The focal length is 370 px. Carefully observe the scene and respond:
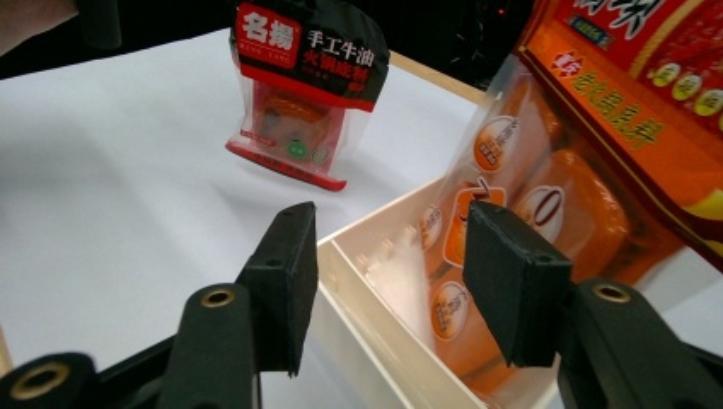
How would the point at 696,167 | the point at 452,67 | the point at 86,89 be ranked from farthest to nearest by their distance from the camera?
the point at 452,67 > the point at 86,89 > the point at 696,167

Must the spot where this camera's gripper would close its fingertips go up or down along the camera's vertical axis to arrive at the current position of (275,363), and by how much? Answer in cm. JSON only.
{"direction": "down", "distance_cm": 2.5}

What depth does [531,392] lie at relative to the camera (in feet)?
0.496

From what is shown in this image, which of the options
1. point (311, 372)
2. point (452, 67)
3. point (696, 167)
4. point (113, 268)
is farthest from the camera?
point (452, 67)

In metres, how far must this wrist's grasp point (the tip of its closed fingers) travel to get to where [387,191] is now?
0.246

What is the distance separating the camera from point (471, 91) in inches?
21.11

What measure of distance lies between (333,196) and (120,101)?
30.7 centimetres

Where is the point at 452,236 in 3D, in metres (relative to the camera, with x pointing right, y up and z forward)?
(0.059, -0.020, 0.238)

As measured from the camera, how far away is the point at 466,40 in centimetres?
175.3

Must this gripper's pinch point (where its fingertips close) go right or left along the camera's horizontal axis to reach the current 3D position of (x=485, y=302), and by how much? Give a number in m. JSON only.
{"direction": "right", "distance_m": 0.021}

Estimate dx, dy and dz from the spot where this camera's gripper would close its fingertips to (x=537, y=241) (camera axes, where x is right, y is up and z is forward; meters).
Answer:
(0.029, -0.001, -0.034)

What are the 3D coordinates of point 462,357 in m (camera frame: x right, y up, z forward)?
(0.055, -0.083, 0.201)

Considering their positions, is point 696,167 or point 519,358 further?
point 696,167

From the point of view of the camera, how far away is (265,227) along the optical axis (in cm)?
31.6

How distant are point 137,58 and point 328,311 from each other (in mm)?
531

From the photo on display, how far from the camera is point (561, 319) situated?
0.070 meters

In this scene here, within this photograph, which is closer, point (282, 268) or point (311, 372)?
point (282, 268)

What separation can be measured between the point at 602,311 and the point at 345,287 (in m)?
0.192

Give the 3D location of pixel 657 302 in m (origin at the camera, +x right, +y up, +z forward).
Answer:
(0.098, -0.032, 0.121)

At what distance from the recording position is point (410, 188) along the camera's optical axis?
0.363 meters

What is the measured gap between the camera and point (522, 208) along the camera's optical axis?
184 millimetres

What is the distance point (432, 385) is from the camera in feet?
0.591

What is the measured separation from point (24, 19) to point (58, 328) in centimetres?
21.0

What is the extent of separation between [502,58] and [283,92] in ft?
7.204

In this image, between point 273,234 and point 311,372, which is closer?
point 273,234

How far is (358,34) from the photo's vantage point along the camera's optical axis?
21.6 cm

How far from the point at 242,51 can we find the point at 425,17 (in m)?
1.561
